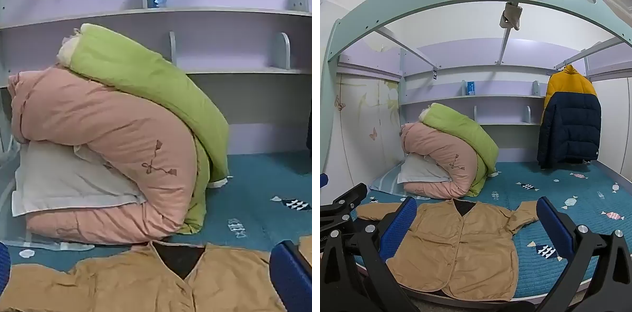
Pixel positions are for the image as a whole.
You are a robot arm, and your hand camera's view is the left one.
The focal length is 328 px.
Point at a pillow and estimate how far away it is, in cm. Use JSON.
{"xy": [66, 182], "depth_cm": 84.5}
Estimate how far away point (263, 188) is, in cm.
111.8
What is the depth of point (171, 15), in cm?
121.6
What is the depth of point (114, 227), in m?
0.83
